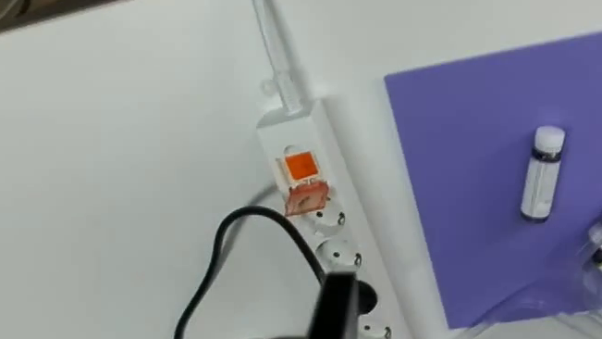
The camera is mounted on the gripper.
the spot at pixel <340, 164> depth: 55.4 centimetres
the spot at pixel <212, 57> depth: 55.3 centimetres
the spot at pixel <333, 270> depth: 59.0 centimetres
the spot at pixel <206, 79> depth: 56.2 centimetres
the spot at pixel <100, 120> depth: 60.0 centimetres
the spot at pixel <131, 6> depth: 55.0 centimetres
